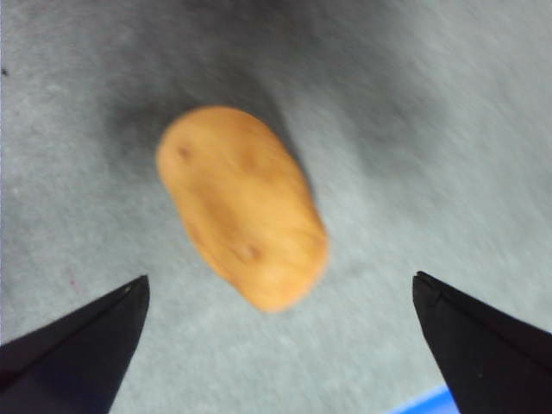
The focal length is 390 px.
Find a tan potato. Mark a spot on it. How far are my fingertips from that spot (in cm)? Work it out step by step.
Where the fingertips would meet: at (282, 286), depth ≈ 13.3 cm
Tan potato: at (238, 190), depth ≈ 15.3 cm
Ahead = object depth − fingertip depth = 15.3 − 13.3 = 2.0 cm
Right of the fingertips ≈ -1.7 cm
Down from the fingertips ≈ -3.4 cm
Distance = √(ahead² + right² + down²) = √(2.0² + (-1.7)² + (-3.4)²) = 4.3 cm
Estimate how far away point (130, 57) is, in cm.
19.7
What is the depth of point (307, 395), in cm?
21.7
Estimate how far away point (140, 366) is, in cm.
21.3
